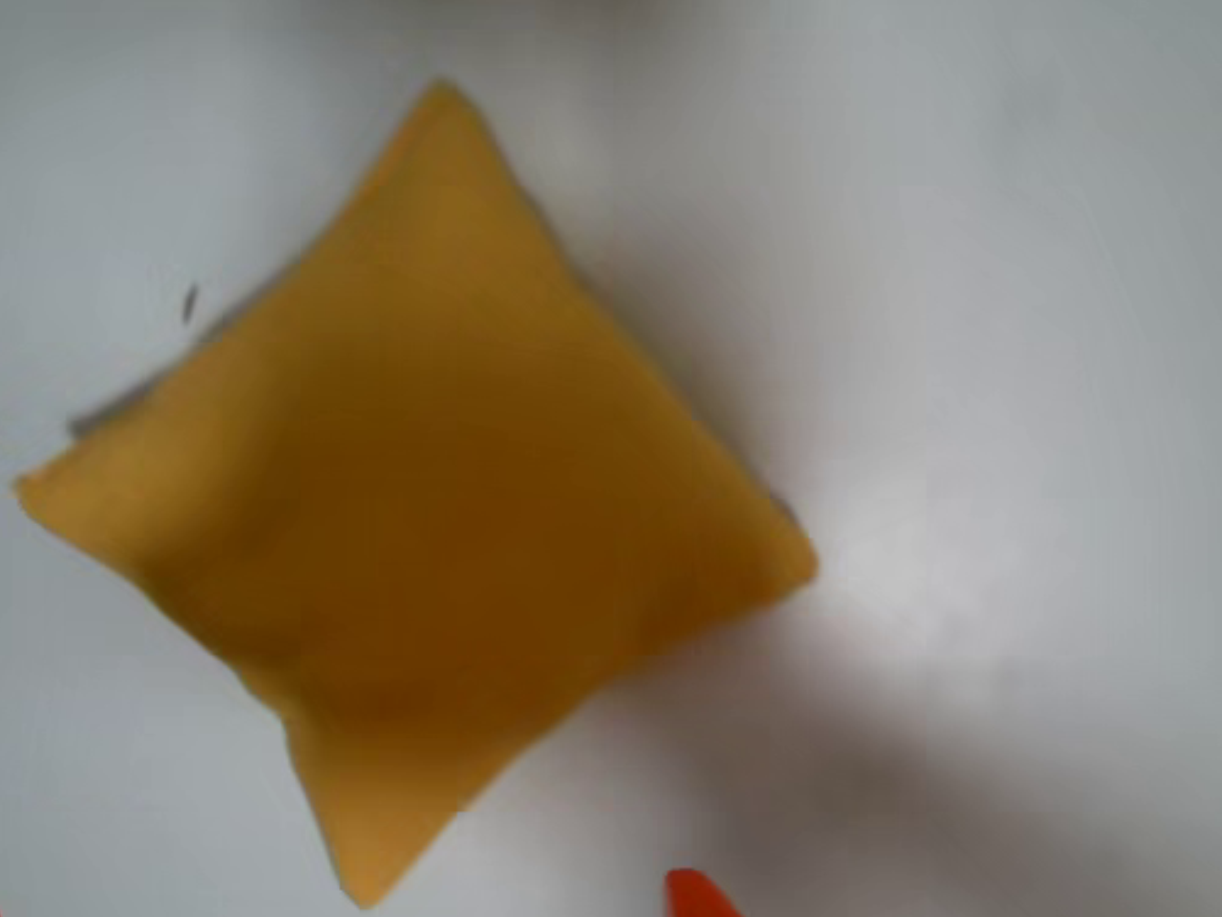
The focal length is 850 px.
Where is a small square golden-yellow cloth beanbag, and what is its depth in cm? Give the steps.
Location: (421, 495)
Endpoints: (210, 649), (620, 332)
Span in pixels = sqrt((620 - 210)**2 + (649 - 332)**2) = 518 px
Real span ~ 9.3 cm
Depth = focal length * real span / span in pixels = 850 * 9.3 / 518 = 15.3 cm
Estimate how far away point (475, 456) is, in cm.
14.7
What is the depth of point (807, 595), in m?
0.149
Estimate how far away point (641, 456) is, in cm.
14.6
